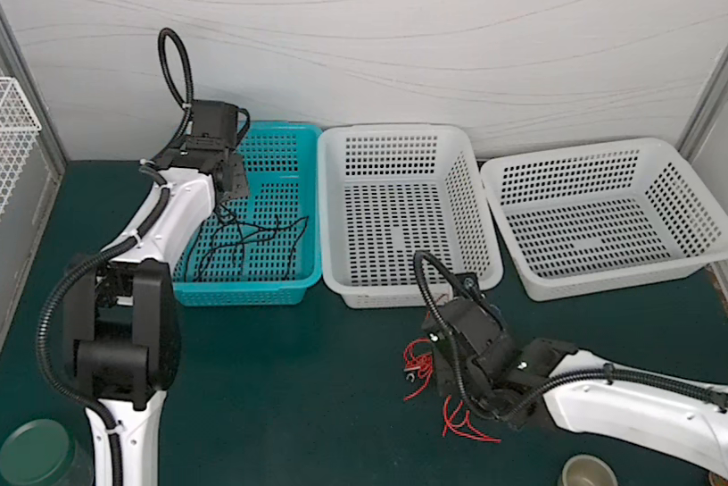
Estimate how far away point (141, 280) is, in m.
0.59
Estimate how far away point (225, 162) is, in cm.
78.6
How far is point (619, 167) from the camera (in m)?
1.07
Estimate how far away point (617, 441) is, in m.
0.59
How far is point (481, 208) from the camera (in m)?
1.05
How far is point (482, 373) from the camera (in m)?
0.68
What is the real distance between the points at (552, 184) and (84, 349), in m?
0.76
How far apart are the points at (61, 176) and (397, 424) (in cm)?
79.7
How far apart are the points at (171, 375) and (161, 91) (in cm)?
45.8
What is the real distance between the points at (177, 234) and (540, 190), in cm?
63.6
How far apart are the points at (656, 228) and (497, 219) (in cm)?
32.3
